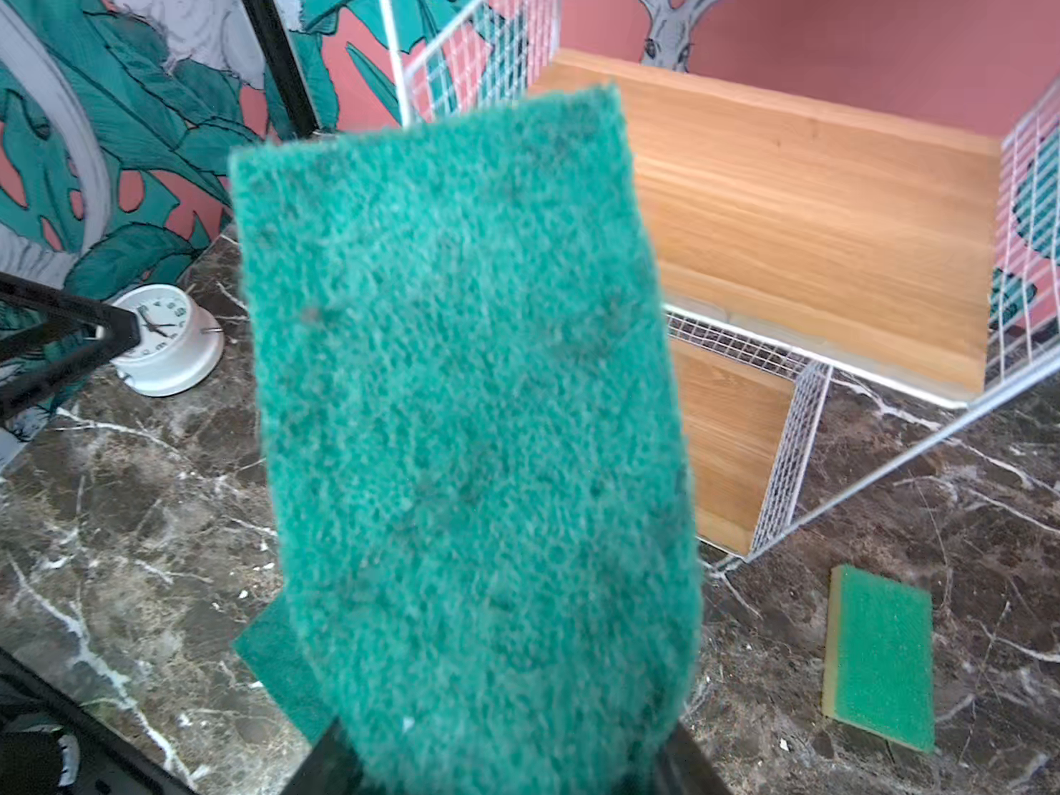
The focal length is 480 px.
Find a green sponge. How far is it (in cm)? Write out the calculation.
Pixel: (465, 371)
Edge pixels: (277, 514), (685, 459)
Size in pixels = √((685 − 277)² + (514 − 459)²) = 412 px
Physical size ≈ 6.2 cm
Depth = focal length × physical size ÷ size in pixels = 480 × 6.2 ÷ 412 = 7.2 cm
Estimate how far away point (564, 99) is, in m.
0.077
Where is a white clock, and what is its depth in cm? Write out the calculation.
Pixel: (174, 356)
Edge pixels: (167, 395), (168, 285)
Size in pixels = √((168 − 167)² + (395 − 285)²) = 110 px
Physical size ≈ 11.9 cm
Depth = focal length × physical size ÷ size in pixels = 480 × 11.9 ÷ 110 = 51.9 cm
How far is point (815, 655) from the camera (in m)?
0.407
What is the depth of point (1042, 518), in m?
0.446
